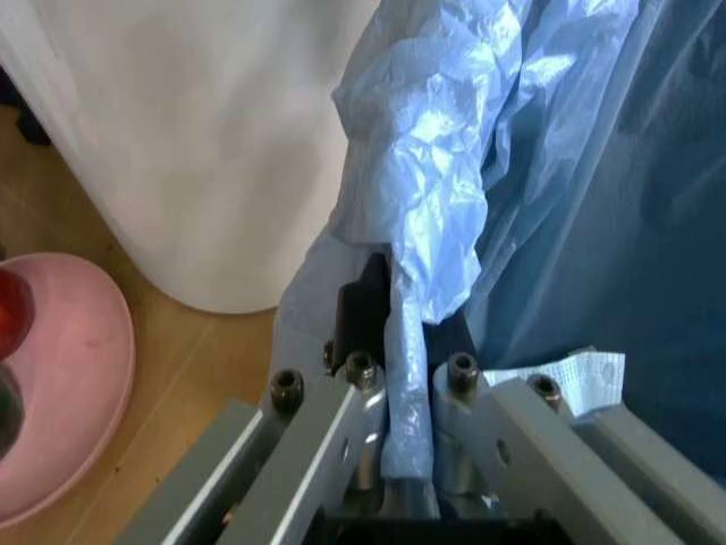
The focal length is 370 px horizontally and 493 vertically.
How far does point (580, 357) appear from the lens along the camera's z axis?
8.24 inches

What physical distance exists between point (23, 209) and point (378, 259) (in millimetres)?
543

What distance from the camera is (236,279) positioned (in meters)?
0.39

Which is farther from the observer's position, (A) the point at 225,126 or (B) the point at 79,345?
(B) the point at 79,345

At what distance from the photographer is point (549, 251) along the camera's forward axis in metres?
0.21

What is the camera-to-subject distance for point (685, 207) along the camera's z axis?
0.18 metres

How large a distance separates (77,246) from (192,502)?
0.50m

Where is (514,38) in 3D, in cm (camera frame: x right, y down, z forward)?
(5.6, -6.4, 13.3)

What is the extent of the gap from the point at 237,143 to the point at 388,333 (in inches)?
7.72

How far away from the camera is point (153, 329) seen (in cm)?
43.7

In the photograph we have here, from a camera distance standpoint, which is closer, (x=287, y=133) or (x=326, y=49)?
(x=326, y=49)

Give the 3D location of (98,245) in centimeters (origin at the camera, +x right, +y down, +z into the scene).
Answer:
(-32.6, -2.5, 45.4)

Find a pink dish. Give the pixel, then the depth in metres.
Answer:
(57, 374), 0.394 metres

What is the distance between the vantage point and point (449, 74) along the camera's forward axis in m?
0.12

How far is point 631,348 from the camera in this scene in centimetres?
21.7

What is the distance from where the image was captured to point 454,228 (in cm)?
11.5

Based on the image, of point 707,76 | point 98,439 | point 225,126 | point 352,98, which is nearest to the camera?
point 352,98

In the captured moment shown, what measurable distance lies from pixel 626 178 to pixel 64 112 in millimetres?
347
